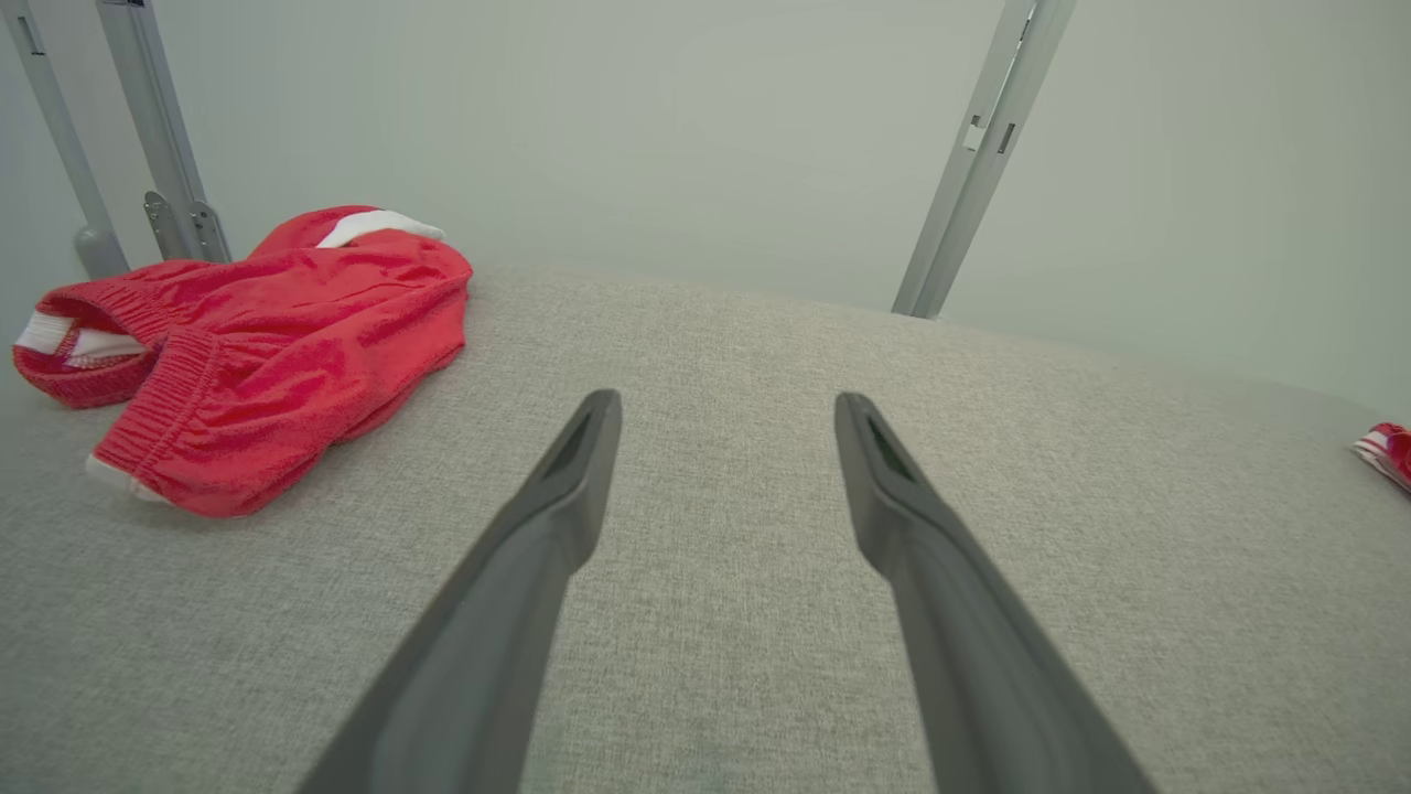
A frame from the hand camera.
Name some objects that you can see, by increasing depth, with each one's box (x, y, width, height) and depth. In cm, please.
1. red cloth garment: [13, 206, 459, 311], 20.9 cm
2. grey metal post: [97, 0, 133, 262], 58.6 cm
3. grey metal post: [893, 0, 184, 318], 61.0 cm

